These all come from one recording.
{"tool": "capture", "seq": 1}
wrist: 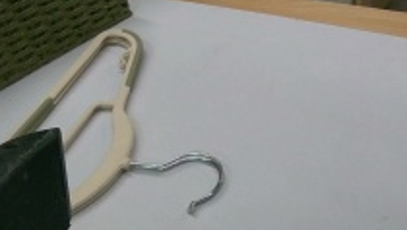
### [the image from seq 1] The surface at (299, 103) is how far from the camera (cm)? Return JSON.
{"value_cm": 36.0}

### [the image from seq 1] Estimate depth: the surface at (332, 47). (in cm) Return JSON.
{"value_cm": 42.2}

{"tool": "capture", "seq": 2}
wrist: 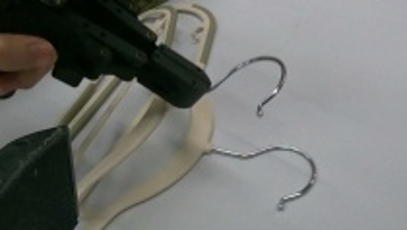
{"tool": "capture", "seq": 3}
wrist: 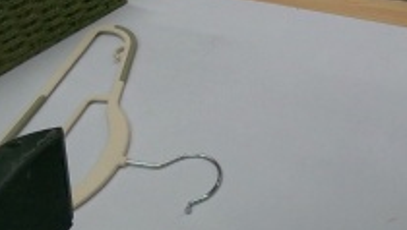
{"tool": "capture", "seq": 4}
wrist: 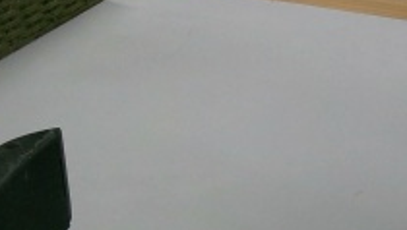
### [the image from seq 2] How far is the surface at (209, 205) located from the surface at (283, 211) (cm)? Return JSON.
{"value_cm": 4.7}

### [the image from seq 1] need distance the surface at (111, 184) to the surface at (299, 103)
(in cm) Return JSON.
{"value_cm": 16.9}

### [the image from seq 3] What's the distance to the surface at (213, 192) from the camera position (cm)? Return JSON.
{"value_cm": 28.4}

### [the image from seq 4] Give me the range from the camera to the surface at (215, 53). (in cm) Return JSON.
{"value_cm": 41.4}

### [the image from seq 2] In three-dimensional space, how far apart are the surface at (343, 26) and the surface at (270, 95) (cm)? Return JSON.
{"value_cm": 12.3}

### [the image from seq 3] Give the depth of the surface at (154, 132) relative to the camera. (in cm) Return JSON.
{"value_cm": 34.6}

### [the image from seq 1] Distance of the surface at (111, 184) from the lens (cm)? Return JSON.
{"value_cm": 32.3}

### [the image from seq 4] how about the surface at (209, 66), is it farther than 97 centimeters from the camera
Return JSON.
{"value": false}

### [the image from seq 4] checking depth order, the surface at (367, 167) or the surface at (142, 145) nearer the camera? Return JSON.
{"value": "surface at (367, 167)"}

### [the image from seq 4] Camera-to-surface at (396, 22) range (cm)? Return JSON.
{"value_cm": 39.7}

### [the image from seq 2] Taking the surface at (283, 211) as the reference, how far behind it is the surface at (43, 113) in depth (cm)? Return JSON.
{"value_cm": 12.9}

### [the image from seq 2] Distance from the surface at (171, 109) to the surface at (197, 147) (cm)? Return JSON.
{"value_cm": 5.8}

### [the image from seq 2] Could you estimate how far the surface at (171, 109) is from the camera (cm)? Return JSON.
{"value_cm": 35.0}

